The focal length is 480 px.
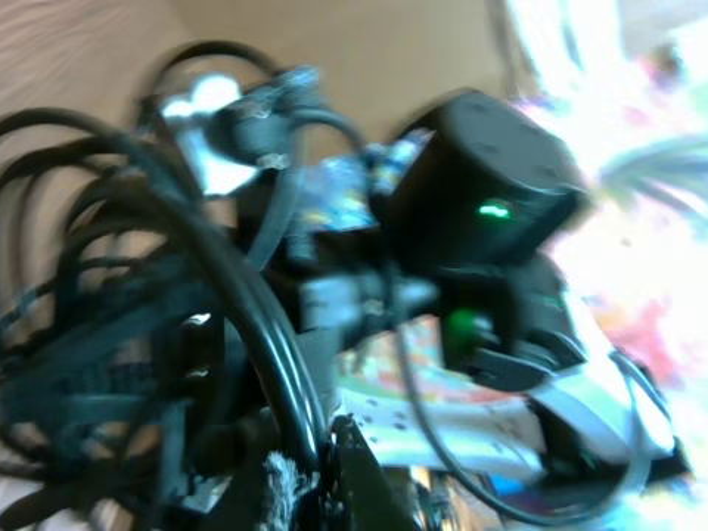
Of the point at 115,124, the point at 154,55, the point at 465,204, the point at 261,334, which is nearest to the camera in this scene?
the point at 261,334

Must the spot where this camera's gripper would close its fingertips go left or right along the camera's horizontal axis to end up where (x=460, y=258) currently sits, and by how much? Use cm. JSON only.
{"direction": "right", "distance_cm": 5.4}

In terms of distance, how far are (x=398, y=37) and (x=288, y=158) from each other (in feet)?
2.127

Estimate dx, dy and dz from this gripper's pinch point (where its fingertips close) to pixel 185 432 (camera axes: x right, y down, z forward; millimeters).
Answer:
(-52, 25, 70)

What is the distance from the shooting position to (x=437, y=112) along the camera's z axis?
19.2 centimetres

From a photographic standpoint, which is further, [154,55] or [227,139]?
[154,55]

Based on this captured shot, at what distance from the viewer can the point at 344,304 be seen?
190 millimetres

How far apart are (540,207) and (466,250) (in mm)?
34

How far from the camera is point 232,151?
6.12 inches

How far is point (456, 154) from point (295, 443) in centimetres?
13.3

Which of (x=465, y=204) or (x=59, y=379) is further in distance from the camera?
(x=465, y=204)

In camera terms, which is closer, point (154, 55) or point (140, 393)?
point (140, 393)

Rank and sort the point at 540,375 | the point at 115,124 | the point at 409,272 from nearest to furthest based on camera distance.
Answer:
the point at 409,272 < the point at 540,375 < the point at 115,124

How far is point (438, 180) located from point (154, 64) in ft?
1.815

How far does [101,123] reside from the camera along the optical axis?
48.3cm

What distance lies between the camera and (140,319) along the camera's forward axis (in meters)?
0.151

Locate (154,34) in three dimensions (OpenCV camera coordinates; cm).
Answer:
(-26.7, -30.8, 61.8)

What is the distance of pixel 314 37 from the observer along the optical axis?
730 millimetres

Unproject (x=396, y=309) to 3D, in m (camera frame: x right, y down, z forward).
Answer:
(0.018, 0.019, 0.215)

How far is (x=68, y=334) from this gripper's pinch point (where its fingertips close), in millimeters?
101

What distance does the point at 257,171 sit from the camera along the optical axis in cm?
16.3

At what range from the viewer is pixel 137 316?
150 mm

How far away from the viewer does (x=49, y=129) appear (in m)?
0.414

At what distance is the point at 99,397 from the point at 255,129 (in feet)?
0.340

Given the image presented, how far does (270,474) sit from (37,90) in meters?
0.481

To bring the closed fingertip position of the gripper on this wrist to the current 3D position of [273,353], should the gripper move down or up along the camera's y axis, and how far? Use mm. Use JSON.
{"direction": "up", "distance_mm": 18}

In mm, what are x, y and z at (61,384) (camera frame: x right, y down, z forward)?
(-95, 38, 148)
